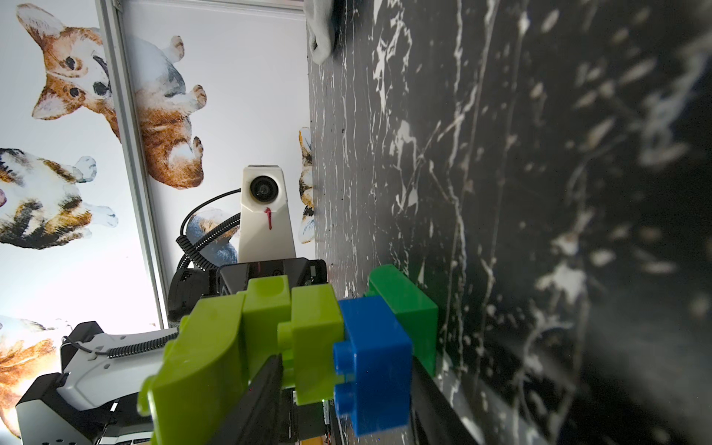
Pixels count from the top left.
**When you look at this photo, can you tell me which of the two, the spot at pixel (160, 379) or the spot at pixel (398, 269), is positioned farther away from the camera that took it?**
The spot at pixel (398, 269)

**When you look at this photo, can you tell me which of the two, the blue brick at (369, 362) or the spot at pixel (251, 36), is positioned farther away from the camera that took it?**
The spot at pixel (251, 36)

**When you look at this photo, can you tell me which of the two, the spot at pixel (154, 121) or the spot at pixel (482, 193), is positioned farther away from the camera that took it?**
The spot at pixel (154, 121)

